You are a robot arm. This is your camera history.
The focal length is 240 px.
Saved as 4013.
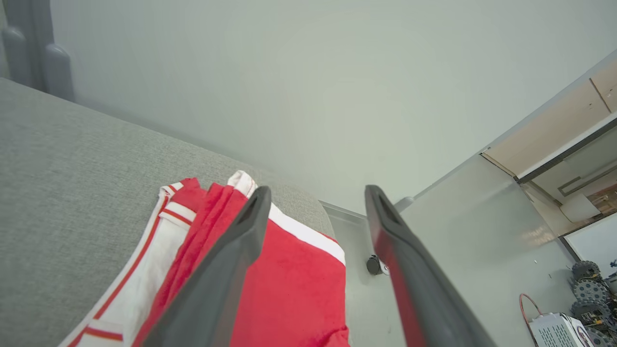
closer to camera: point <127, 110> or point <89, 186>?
point <89, 186>

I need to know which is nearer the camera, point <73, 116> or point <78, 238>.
point <78, 238>

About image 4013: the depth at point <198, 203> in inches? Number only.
9.3

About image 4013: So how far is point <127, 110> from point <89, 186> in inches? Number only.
15.8

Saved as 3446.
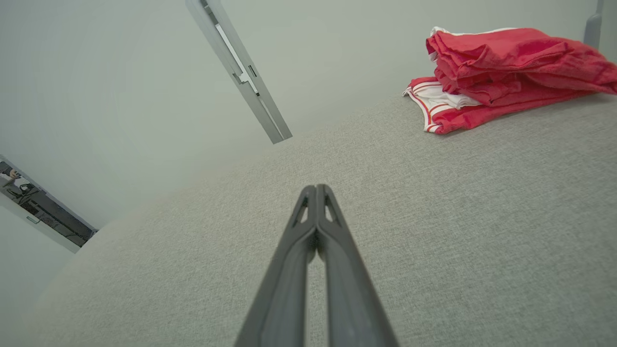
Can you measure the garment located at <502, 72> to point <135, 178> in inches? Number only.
44.1

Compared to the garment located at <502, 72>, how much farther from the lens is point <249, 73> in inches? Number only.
17.9

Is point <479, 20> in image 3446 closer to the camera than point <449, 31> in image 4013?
Nope.

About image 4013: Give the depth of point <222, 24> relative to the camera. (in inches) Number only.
16.1

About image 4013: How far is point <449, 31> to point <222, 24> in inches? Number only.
16.1

